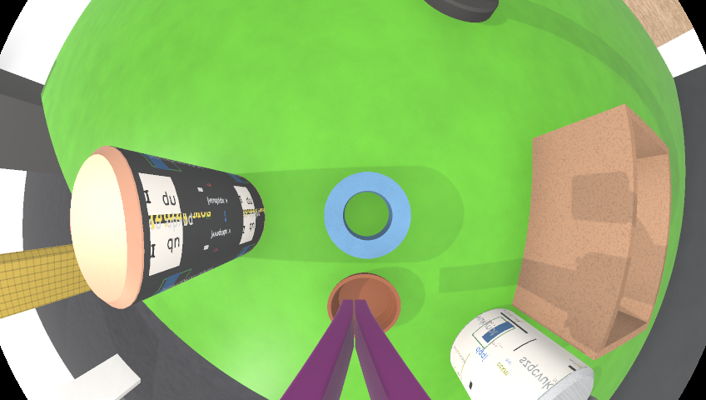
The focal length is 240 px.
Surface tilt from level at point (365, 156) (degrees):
0 degrees
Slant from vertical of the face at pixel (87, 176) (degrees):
90 degrees
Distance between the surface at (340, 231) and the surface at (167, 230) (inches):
4 in
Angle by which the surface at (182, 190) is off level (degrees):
90 degrees
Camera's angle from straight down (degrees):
1 degree
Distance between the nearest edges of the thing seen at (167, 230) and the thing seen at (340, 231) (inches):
2 in
